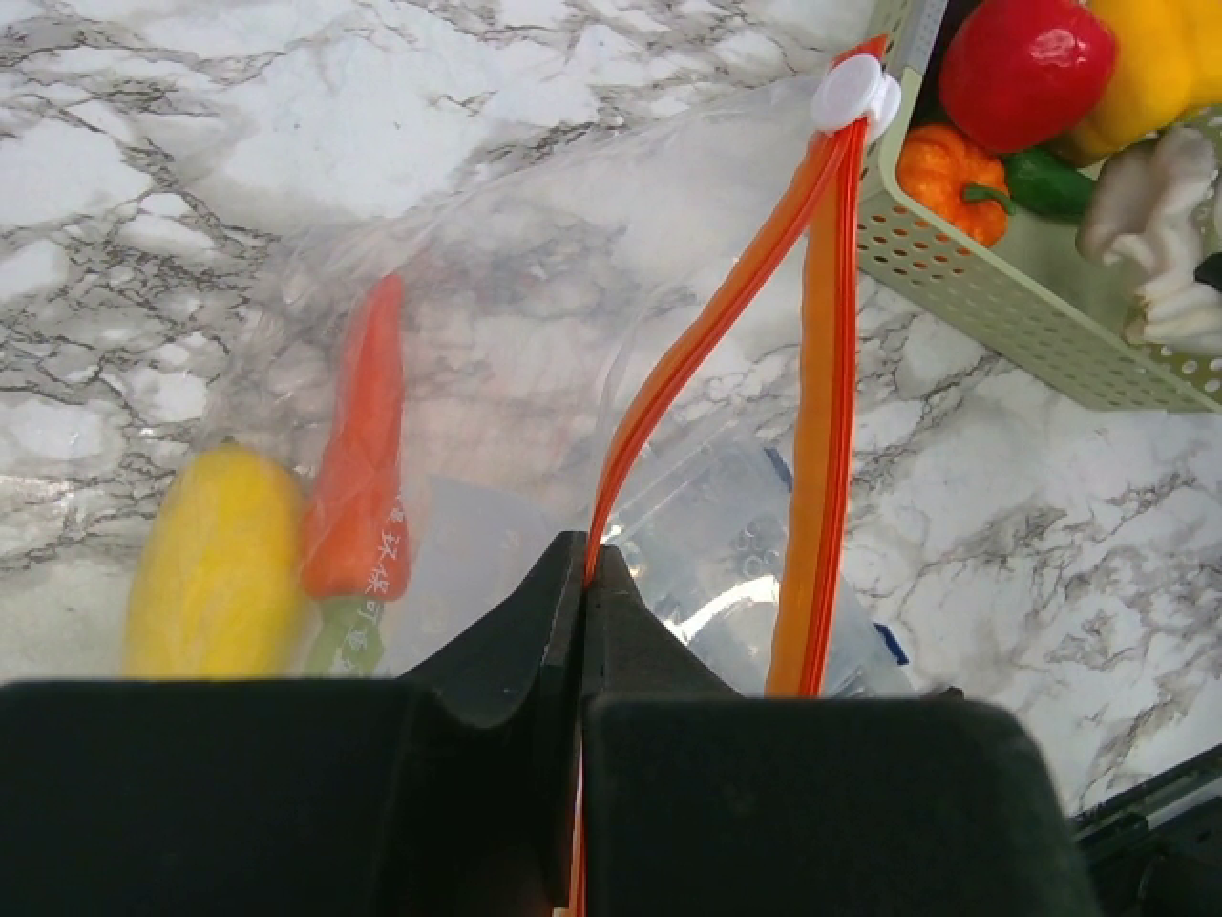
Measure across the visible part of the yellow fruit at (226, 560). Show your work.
True size ≈ 6.1 cm
Endpoints: (142, 560), (296, 560)
Apparent size = 296 − 142 = 154 px
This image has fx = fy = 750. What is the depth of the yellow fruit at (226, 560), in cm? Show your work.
Distance from the camera = focal length × true size ÷ apparent size = 750 × 6.1 ÷ 154 = 29.7 cm
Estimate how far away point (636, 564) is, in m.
0.381
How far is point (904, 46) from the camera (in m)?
0.370
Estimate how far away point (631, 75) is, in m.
0.394
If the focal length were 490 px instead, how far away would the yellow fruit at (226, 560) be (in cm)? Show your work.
Distance from the camera = focal length × true size ÷ apparent size = 490 × 6.1 ÷ 154 = 19.4 cm
